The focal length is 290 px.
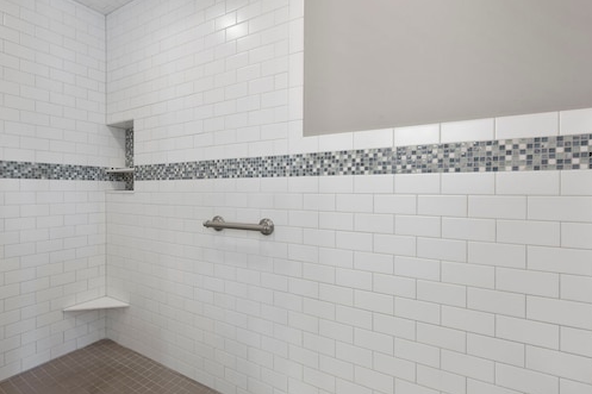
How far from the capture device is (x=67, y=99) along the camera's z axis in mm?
2128

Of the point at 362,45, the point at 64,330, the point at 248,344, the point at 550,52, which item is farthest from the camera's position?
the point at 64,330

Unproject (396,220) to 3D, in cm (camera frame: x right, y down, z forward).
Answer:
(42, 10, 133)

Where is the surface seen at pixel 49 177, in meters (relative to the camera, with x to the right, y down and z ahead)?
(-1.88, -0.14, 2.04)

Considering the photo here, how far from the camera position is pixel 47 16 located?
1.99 m

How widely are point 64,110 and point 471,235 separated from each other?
277 cm

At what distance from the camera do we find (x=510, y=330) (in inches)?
46.0

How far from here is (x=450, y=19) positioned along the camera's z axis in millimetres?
1240

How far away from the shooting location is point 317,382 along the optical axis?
5.00ft

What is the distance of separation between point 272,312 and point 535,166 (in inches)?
52.3

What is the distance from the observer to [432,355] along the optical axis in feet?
4.21

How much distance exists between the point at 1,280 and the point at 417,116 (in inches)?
107

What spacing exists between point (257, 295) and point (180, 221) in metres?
0.76

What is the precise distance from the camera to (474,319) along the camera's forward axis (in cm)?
122

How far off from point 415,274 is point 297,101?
3.26ft

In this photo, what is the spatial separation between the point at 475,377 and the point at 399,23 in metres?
1.47

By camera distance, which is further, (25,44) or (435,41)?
(25,44)

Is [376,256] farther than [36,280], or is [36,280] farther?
[36,280]

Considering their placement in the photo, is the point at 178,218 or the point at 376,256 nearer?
the point at 376,256

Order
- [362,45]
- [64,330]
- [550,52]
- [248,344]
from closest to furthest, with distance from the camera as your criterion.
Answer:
1. [550,52]
2. [362,45]
3. [248,344]
4. [64,330]

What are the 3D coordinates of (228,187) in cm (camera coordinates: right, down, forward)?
(-43, -6, 177)

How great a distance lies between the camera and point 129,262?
7.38 feet

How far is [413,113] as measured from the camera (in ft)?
4.30
